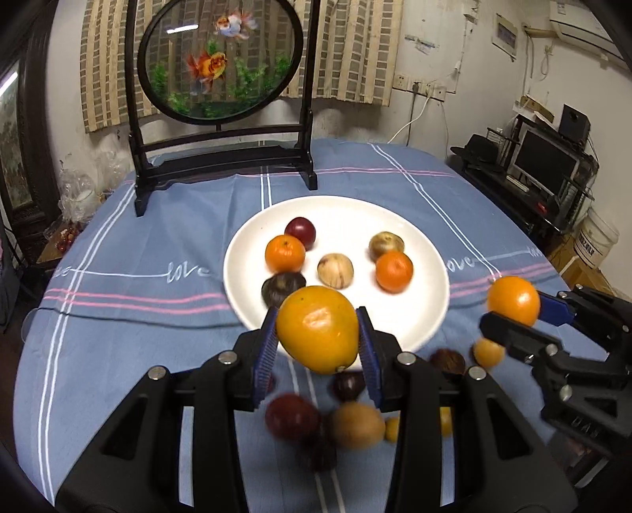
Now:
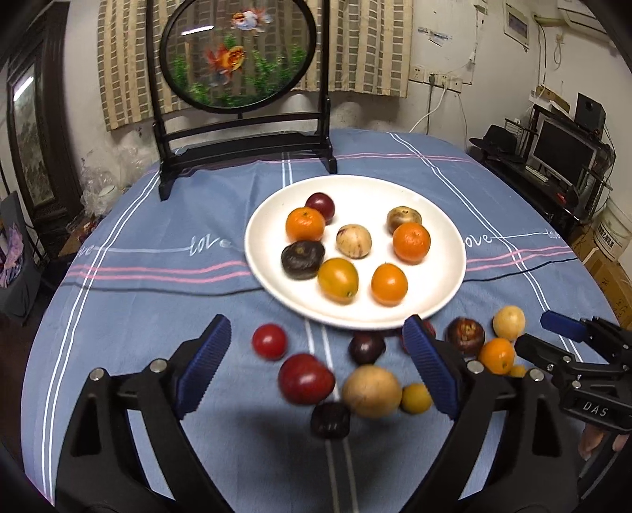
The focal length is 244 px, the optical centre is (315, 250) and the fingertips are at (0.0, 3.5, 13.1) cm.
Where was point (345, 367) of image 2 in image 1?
[329, 404]
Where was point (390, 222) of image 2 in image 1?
[373, 249]
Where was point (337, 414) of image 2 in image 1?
[324, 448]
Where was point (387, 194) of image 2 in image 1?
[369, 217]
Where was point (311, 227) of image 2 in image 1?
[292, 258]
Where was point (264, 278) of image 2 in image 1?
[243, 312]
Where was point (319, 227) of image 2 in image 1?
[299, 257]
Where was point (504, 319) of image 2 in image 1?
[485, 347]
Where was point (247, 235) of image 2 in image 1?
[226, 262]
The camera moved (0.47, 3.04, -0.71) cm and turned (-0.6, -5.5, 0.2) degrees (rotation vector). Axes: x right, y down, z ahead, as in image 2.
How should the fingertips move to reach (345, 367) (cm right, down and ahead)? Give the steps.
Same point in image 1: (329, 404)
Lens distortion: too large to triangulate
Depth ≈ 18.7 cm
Right of the camera ≈ 2.4 cm
Down from the camera ≈ 9.9 cm
From the fingertips = (right, down, depth) - fingertips = (2.4, 9.9, 18.7) - (0.0, 3.5, 13.1) = (2.4, 6.4, 5.6) cm
Would closing now pinch that exact spot? no
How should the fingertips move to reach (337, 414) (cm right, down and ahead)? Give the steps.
Same point in image 1: (324, 448)
Lens distortion: too large to triangulate
Depth ≈ 13.9 cm
Right of the camera ≈ 1.5 cm
Down from the camera ≈ 11.2 cm
From the fingertips = (right, down, depth) - fingertips = (1.5, 11.2, 13.9) - (0.0, 3.5, 13.1) = (1.5, 7.7, 0.8) cm
Would closing now pinch that exact spot? no
